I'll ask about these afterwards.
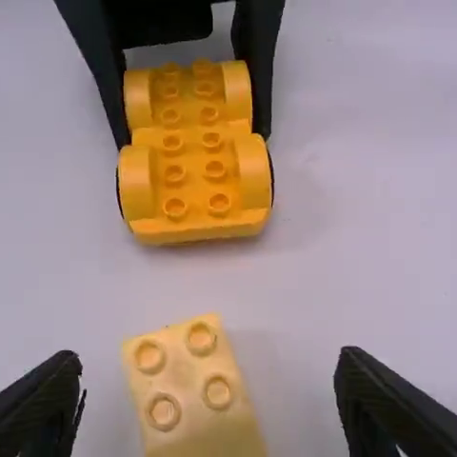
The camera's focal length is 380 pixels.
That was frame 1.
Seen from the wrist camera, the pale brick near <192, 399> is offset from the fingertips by 0.5 centimetres to the left.
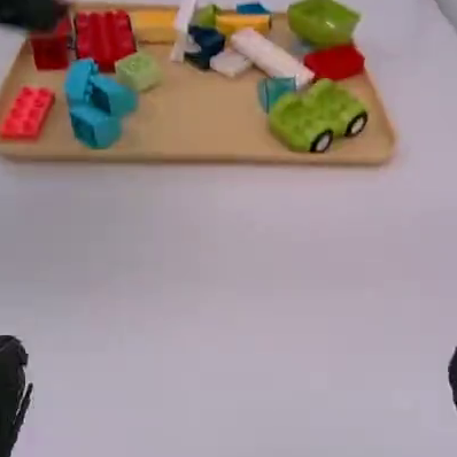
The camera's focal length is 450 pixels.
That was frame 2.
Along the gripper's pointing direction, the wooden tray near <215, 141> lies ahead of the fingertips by 33.2 centimetres.
